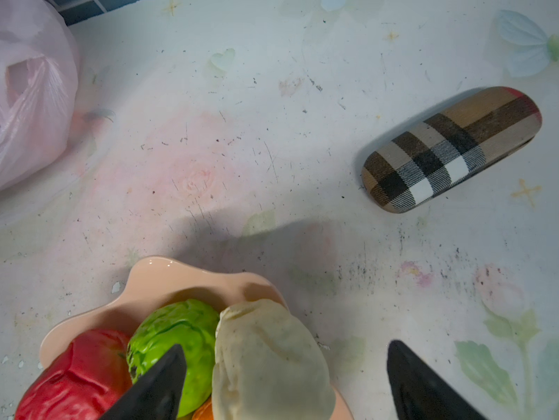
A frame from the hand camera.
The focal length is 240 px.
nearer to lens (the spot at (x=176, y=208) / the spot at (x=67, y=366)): the spot at (x=67, y=366)
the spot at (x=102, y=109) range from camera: 33.3 cm
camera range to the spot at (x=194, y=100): 31.1 cm
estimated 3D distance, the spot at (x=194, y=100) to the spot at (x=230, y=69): 6.2 cm
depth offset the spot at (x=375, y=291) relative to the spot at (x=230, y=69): -10.0 cm
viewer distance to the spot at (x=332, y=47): 29.8 cm
